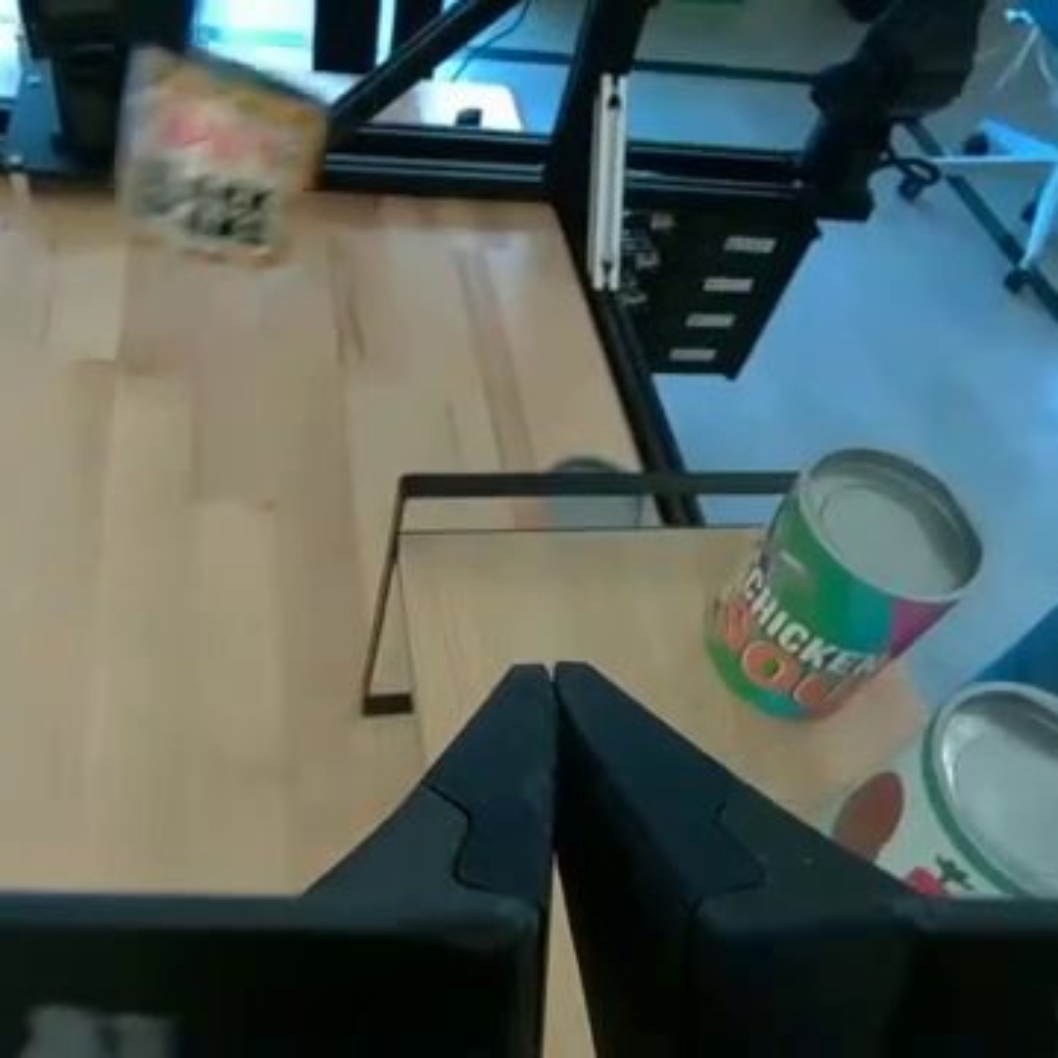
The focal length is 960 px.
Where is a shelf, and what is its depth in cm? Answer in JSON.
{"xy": [530, 601], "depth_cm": 36.2}
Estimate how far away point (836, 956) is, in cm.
4.2
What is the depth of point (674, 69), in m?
2.917
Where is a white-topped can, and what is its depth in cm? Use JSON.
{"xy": [1033, 800], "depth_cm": 25.5}
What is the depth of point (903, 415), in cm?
202.3
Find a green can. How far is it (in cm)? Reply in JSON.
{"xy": [841, 589], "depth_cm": 29.4}
